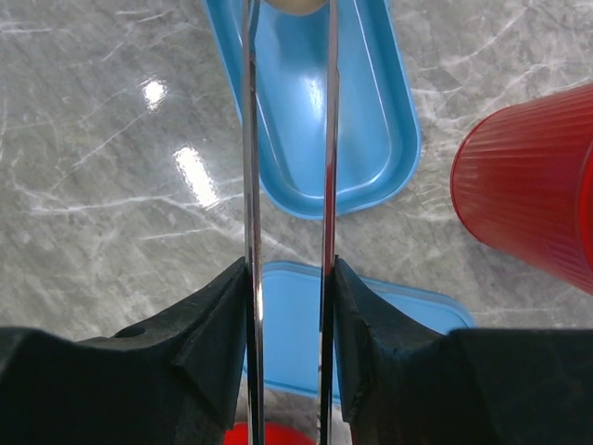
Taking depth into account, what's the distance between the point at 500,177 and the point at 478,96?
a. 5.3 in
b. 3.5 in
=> b. 3.5 in
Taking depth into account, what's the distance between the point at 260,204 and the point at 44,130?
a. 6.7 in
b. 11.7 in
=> a. 6.7 in
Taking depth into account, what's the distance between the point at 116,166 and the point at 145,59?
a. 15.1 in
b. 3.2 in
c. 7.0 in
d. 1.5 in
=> b. 3.2 in
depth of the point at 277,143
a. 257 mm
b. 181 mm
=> a. 257 mm
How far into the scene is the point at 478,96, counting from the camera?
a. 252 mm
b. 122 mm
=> a. 252 mm
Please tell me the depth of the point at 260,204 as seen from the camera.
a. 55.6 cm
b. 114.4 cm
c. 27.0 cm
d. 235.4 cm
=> c. 27.0 cm
